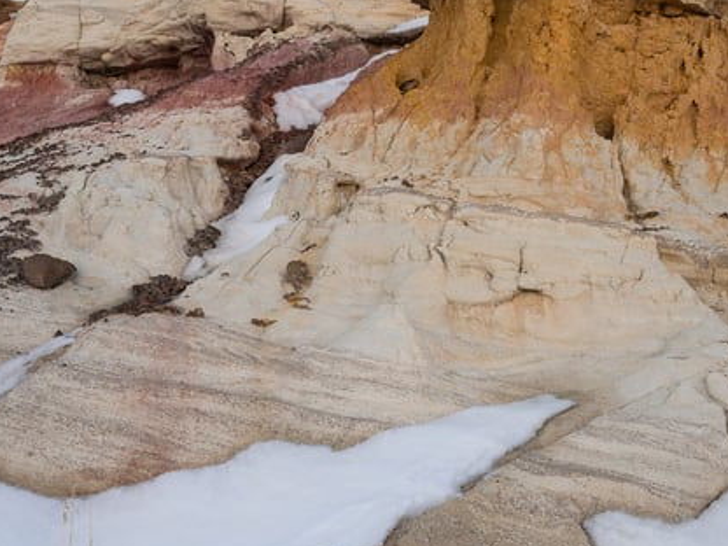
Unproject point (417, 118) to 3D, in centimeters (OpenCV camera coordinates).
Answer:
(74, -219, 1355)

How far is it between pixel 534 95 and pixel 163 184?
18.1 feet

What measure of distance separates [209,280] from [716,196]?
6.57 m

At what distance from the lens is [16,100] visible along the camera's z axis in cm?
2207

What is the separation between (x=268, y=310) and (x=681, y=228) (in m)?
5.12

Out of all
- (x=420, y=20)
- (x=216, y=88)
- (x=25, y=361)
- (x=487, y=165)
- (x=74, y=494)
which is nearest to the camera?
(x=74, y=494)

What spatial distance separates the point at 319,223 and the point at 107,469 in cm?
505

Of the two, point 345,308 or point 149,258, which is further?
point 149,258

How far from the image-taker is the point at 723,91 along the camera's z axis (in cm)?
1344

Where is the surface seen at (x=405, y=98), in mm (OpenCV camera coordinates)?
(584, -2533, 13934)

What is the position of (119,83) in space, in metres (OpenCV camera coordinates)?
(-5.76, -4.47, 22.17)

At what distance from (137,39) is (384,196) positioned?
486 inches

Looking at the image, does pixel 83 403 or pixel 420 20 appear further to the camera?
pixel 420 20

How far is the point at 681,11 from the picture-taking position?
13.7 m

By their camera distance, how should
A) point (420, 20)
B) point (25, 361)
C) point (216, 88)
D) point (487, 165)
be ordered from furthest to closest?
point (420, 20) > point (216, 88) > point (487, 165) > point (25, 361)

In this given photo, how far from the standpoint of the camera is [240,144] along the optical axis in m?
15.5

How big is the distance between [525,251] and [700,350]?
2223 millimetres

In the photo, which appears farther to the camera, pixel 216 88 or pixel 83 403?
pixel 216 88

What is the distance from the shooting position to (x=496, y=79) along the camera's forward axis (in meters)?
13.6

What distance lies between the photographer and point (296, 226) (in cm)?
1244

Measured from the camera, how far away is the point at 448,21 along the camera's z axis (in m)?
14.2

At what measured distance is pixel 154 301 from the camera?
1173 centimetres

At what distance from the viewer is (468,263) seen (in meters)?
10.9
